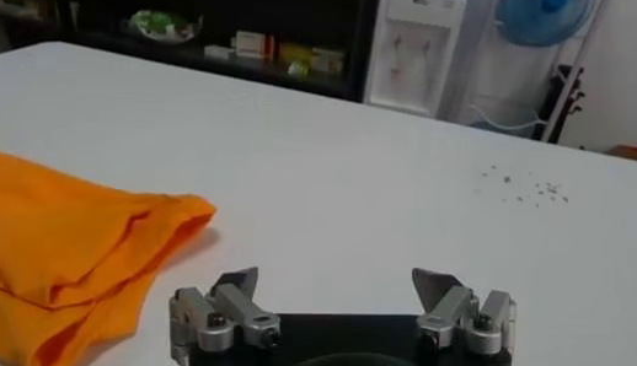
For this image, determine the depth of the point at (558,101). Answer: 1.522 metres
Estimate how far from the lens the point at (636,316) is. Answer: 0.350 metres
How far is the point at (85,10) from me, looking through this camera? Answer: 2.021 metres
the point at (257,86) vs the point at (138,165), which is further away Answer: the point at (257,86)
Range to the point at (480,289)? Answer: 0.356 metres
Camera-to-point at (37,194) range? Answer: 0.378 metres
